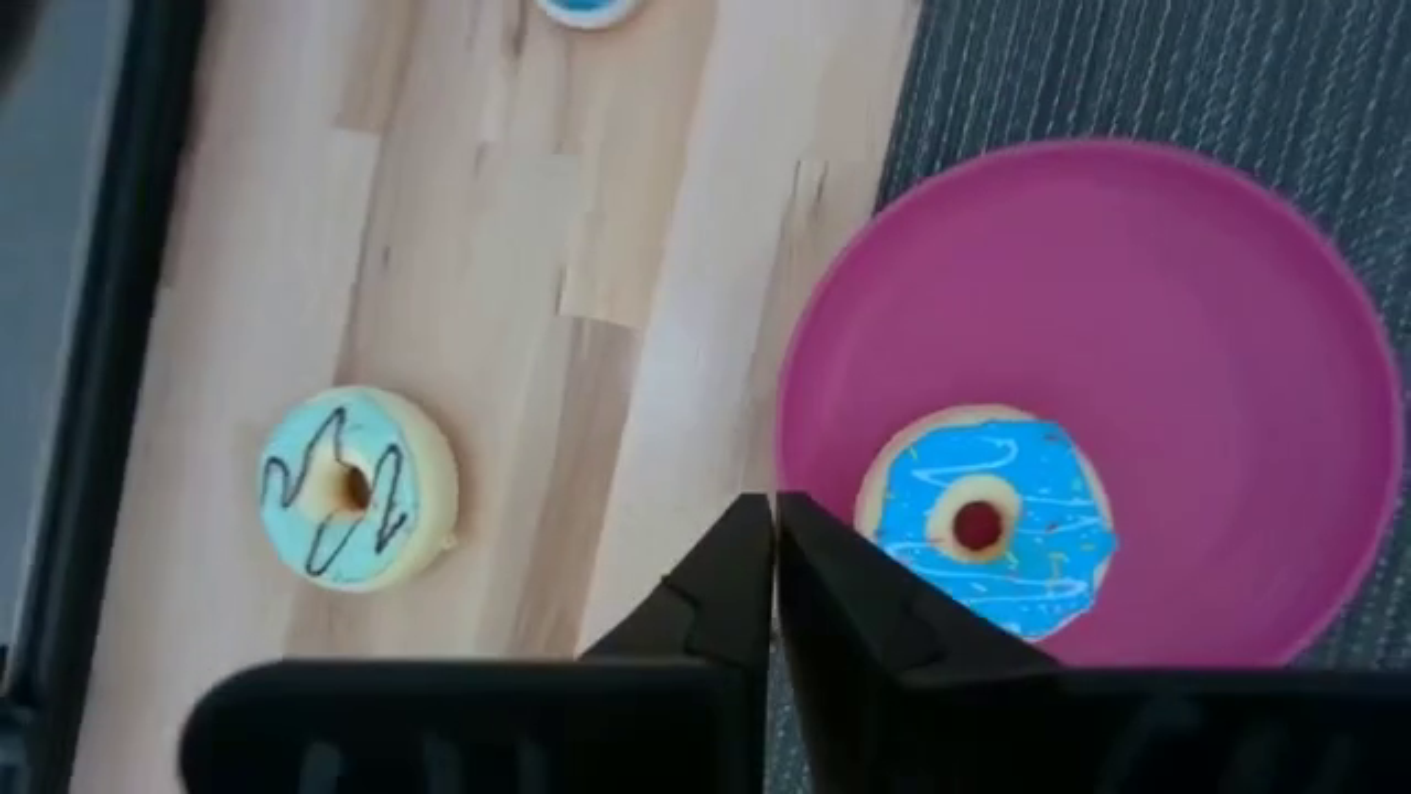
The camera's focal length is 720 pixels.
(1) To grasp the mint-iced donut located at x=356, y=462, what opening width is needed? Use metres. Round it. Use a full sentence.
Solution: The width of the mint-iced donut located at x=356, y=462 is 0.08 m.
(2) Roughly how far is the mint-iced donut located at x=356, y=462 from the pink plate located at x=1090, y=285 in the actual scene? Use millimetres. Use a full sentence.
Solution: Measured point to point, the mint-iced donut located at x=356, y=462 and the pink plate located at x=1090, y=285 are 275 mm apart.
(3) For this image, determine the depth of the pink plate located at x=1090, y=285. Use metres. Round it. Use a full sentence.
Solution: From the lens, the pink plate located at x=1090, y=285 is about 0.25 m away.
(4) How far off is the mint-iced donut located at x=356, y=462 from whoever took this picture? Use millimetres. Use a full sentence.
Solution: From the viewpoint of this photo, the mint-iced donut located at x=356, y=462 is 271 mm away.
